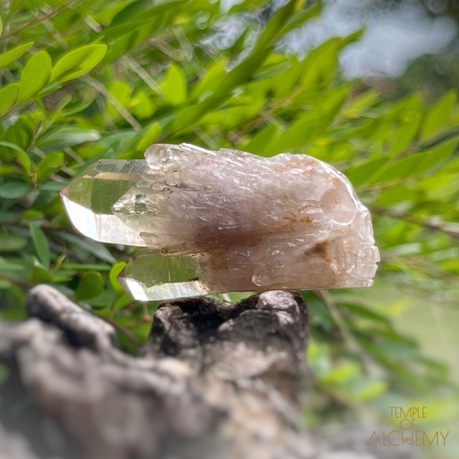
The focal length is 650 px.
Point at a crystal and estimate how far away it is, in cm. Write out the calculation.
Pixel: (226, 221)
Opposite edges: (63, 203), (373, 240)
Apparent size = √((373 − 63)² + (240 − 203)²) = 312 px
True size ≈ 7.3 cm
Distance = focal length × true size / apparent size = 650 × 7.3 / 312 = 15.2 cm
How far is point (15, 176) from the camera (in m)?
0.167
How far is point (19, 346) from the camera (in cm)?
14.8
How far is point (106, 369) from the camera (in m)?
0.146
